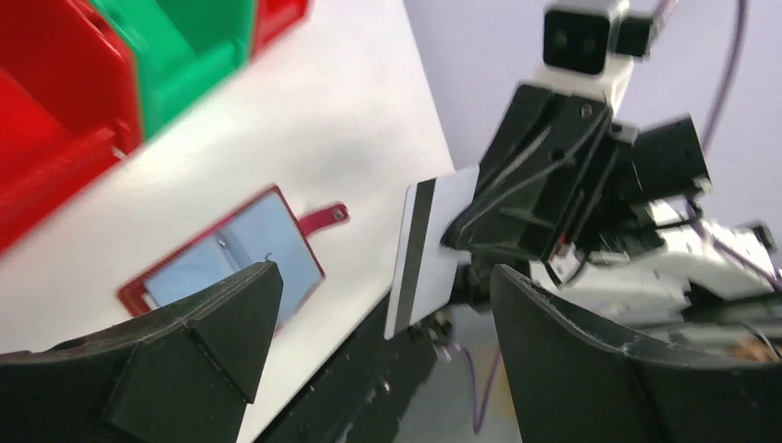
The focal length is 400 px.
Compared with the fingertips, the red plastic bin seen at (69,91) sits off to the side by 16.6 cm left.
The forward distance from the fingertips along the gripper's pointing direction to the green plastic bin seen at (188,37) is 21.4 cm.
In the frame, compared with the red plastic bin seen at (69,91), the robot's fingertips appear lower.
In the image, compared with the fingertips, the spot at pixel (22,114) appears higher.
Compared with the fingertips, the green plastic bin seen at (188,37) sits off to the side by 15.4 cm left.
